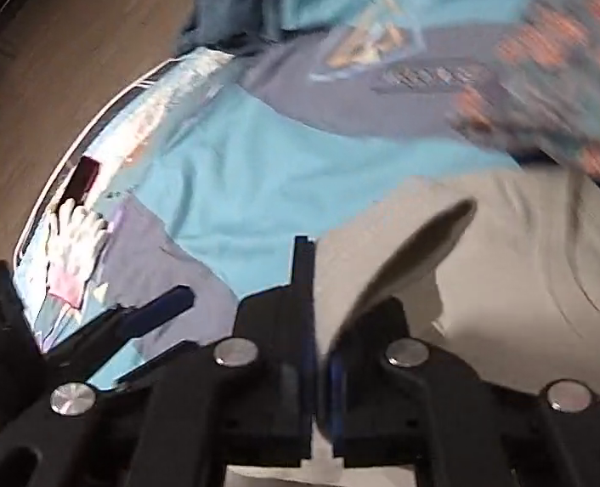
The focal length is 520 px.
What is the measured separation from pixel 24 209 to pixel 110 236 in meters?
1.758

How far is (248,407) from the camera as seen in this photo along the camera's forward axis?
86mm

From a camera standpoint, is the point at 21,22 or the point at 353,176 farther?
the point at 21,22

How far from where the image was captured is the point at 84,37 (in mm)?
2856

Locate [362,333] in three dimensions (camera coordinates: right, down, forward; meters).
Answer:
(0.012, 0.018, 0.101)

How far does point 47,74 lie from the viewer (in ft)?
9.755

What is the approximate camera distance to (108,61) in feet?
8.025

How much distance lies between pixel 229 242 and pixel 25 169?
2.273m

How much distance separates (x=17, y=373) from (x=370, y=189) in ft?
1.265

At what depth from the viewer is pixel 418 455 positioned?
3.15 inches

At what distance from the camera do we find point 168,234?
30.28 inches

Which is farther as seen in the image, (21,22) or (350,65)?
(21,22)

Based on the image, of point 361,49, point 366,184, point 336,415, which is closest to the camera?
point 336,415

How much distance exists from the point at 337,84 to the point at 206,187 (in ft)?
0.808

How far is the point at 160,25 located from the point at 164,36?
145mm

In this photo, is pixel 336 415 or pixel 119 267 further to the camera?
pixel 119 267

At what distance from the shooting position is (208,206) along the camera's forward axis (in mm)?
758

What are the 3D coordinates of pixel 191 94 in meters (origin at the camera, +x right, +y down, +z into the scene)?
(-0.202, -0.269, 0.922)

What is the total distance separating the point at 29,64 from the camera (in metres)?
3.325

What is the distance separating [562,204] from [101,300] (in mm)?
712

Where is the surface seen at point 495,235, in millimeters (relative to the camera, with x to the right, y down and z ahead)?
(150, -2, 385)

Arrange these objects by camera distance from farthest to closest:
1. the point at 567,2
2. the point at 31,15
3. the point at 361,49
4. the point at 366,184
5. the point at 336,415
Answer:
1. the point at 31,15
2. the point at 361,49
3. the point at 366,184
4. the point at 567,2
5. the point at 336,415

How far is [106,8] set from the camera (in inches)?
113.53
